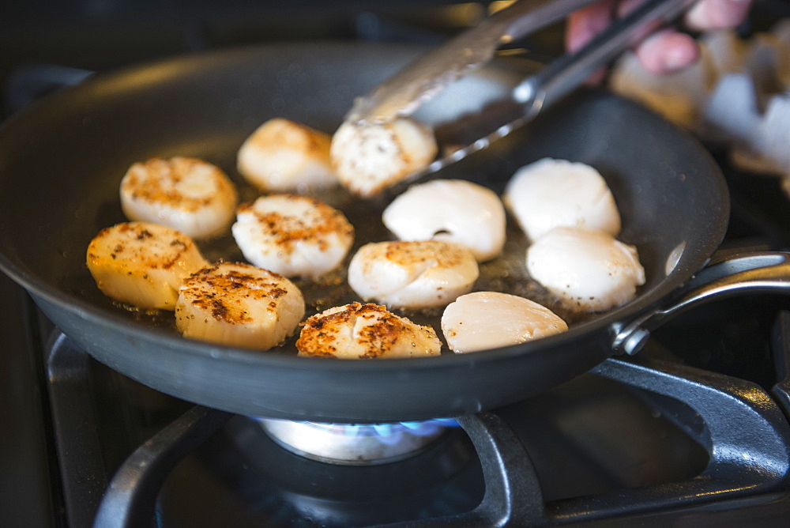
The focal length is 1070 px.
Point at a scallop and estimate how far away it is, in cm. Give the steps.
Location: (366, 334)
Opposite edges: (301, 333), (438, 339)
Size in pixels = √((438 - 301)² + (339 - 333)²) = 137 px
True size ≈ 5.1 cm
Distance = focal length · true size / size in pixels = 1070 · 5.1 / 137 = 39.8 cm
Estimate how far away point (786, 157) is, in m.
0.543
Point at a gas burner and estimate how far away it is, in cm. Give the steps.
Location: (355, 439)
Opposite edges: (275, 439), (457, 425)
Size in pixels = √((457 - 275)² + (439 - 425)²) = 183 px
True size ≈ 6.9 cm
Distance = focal length · true size / size in pixels = 1070 · 6.9 / 183 = 40.3 cm
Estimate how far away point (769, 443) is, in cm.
38.7
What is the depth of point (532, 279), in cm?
46.1
